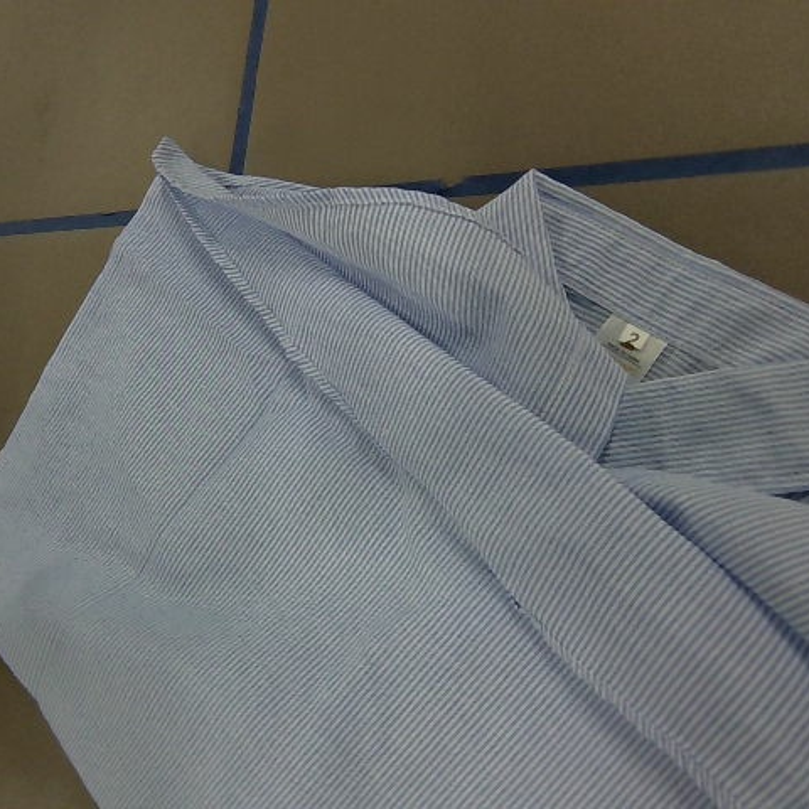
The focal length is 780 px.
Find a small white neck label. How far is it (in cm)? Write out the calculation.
Position in the image: (632, 346)
Edge pixels: (601, 327), (653, 363)
Size in pixels = sqrt((653 - 601)^2 + (363 - 327)^2) = 63 px
Actual size ≈ 2.5 cm
Depth = focal length * actual size / size in pixels = 780 * 2.5 / 63 = 31.0 cm
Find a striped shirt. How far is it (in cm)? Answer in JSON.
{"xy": [334, 526], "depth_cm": 35.4}
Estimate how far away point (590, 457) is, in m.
0.302
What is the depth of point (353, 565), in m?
0.345
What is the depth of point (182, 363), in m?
0.415
